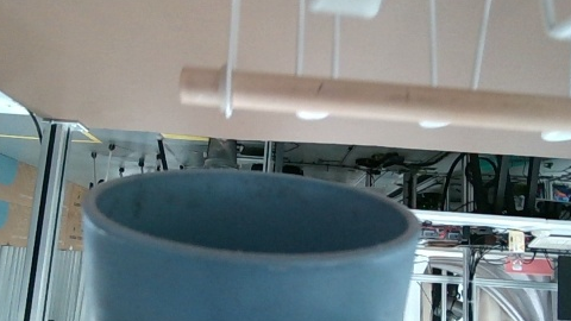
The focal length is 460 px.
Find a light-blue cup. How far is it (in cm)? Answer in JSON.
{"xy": [249, 290], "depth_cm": 7.6}
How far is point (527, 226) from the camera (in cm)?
203.6
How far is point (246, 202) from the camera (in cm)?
14.2
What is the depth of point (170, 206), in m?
0.134
